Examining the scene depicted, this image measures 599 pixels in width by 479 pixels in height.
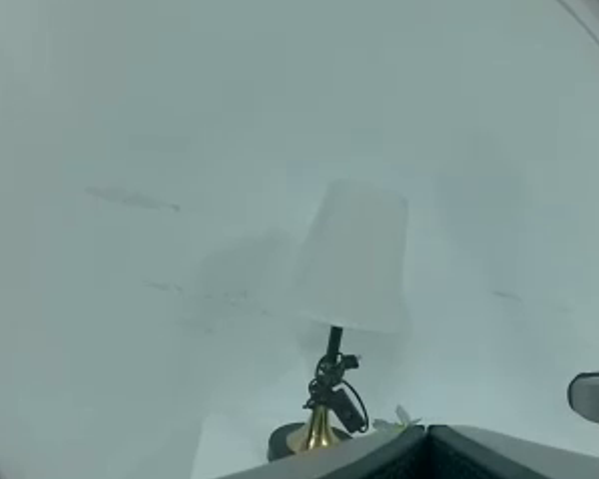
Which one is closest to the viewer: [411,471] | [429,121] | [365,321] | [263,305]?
[411,471]

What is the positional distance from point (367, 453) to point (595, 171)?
42.78 inches

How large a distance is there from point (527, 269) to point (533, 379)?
0.301 meters

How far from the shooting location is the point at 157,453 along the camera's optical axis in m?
0.440

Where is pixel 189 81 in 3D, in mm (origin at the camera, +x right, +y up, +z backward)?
(-191, 255, -502)

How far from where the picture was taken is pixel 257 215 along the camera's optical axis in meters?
0.502

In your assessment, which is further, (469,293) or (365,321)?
(469,293)

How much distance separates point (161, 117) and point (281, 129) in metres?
0.192

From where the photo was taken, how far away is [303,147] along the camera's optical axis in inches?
20.58

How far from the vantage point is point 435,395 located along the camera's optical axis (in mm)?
519

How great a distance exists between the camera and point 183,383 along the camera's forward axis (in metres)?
0.461

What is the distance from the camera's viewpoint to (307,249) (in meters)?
0.370

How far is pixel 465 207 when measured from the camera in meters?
0.563

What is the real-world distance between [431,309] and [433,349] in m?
0.084

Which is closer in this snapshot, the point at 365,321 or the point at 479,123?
the point at 365,321

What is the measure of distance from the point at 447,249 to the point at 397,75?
1.212ft

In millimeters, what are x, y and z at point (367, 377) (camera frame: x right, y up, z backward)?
(111, -250, -505)

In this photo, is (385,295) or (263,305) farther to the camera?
(263,305)

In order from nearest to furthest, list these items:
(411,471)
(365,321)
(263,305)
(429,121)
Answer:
(411,471), (365,321), (263,305), (429,121)

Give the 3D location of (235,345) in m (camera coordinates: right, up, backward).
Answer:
(-0.106, -0.162, -0.479)

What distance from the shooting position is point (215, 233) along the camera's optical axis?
1.613 feet

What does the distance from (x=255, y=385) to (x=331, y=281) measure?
0.851 ft

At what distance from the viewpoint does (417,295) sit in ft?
1.749
